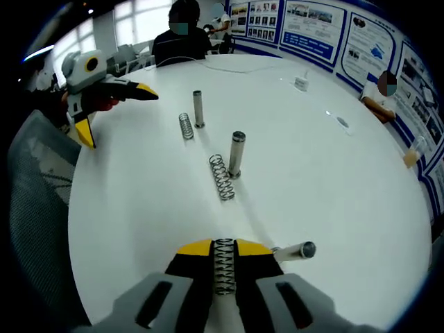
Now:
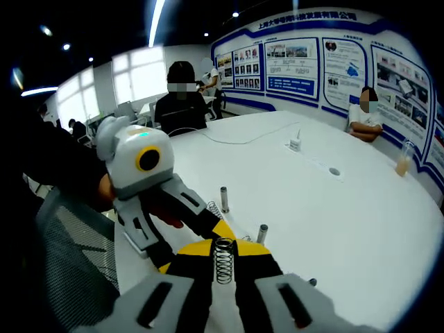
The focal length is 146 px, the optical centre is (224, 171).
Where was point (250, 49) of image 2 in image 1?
[269, 3]
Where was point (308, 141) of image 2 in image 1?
[316, 89]
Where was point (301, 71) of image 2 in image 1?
[321, 34]
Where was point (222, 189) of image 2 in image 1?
[195, 92]
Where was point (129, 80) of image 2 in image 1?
[132, 24]
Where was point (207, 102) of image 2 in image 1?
[213, 44]
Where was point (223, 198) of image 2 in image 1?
[196, 105]
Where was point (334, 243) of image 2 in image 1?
[337, 200]
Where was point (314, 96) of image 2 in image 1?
[330, 61]
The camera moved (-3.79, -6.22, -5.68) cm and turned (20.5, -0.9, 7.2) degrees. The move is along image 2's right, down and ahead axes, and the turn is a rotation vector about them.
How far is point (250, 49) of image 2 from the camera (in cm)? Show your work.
Match in image 1: (269, 3)
Lens distortion: too large to triangulate
Depth by eye ~ 229.0 cm
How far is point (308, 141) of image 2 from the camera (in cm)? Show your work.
Match in image 1: (316, 89)
Lens distortion: too large to triangulate
Depth by eye ~ 53.8 cm
